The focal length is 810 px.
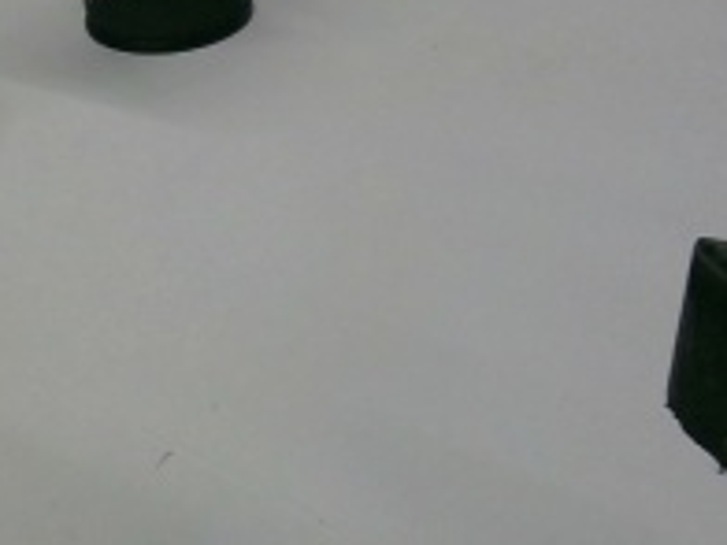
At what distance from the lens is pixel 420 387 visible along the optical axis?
219 mm

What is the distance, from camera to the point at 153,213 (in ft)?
0.885

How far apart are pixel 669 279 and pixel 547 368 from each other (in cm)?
5.4

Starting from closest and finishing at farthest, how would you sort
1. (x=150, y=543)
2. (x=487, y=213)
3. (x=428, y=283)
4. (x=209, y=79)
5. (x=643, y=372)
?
(x=150, y=543) < (x=643, y=372) < (x=428, y=283) < (x=487, y=213) < (x=209, y=79)

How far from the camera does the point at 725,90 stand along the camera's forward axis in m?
0.332

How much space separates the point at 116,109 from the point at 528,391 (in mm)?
199

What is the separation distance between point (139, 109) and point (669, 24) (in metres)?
0.238

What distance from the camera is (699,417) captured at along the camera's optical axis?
9.4cm

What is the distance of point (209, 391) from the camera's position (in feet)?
0.706

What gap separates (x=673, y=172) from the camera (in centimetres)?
29.2

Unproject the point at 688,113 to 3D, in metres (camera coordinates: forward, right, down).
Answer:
(0.319, 0.120, -0.061)

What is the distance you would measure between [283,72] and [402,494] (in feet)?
0.678

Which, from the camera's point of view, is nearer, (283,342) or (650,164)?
(283,342)

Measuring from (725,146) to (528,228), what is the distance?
8.8cm

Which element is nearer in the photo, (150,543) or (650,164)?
(150,543)

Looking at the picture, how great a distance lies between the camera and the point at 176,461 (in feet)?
0.649

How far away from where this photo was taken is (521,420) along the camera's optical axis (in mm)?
213

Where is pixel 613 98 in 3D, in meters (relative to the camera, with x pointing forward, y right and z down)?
(0.328, 0.096, -0.069)

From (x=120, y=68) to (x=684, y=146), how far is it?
0.229 metres

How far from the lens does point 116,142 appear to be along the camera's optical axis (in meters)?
0.301

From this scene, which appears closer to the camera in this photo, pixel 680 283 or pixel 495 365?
pixel 495 365

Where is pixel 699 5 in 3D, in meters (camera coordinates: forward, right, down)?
(0.389, 0.153, -0.124)

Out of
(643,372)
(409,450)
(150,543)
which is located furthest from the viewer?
(643,372)
